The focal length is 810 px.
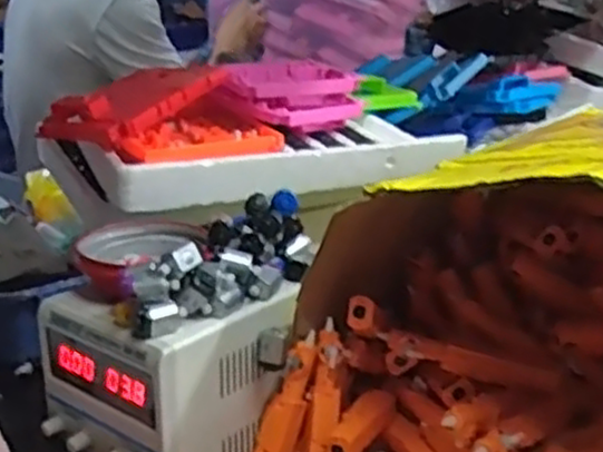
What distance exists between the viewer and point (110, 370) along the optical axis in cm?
50.5

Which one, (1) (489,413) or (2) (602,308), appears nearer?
(1) (489,413)

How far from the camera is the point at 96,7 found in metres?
1.21

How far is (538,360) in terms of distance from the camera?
56.9 cm

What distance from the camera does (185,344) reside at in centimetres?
48.7

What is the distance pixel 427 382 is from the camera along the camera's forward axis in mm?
582

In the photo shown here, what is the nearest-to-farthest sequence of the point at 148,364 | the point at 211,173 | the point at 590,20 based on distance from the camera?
the point at 148,364, the point at 211,173, the point at 590,20

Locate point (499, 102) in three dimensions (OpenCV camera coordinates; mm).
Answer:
(255, -158, 1049)

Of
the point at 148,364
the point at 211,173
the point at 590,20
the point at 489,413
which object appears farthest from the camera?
the point at 590,20

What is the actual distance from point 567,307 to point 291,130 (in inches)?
11.70

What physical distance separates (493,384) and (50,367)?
30.5 cm

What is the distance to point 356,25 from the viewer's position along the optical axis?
1.76 m

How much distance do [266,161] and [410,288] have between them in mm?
164

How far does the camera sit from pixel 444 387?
0.57 m

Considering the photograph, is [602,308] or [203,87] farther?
[203,87]

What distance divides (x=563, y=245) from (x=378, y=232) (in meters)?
0.13

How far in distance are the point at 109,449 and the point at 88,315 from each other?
0.09 meters

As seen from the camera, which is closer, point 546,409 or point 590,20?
point 546,409

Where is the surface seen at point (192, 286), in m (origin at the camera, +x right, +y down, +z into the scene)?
(-0.068, 0.038, 0.501)

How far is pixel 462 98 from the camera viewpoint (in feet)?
3.51

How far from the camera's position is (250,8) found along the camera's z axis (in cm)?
146.8

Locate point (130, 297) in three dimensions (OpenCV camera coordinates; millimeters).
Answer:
(-104, 44, 490)

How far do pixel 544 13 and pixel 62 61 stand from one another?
73.8 cm
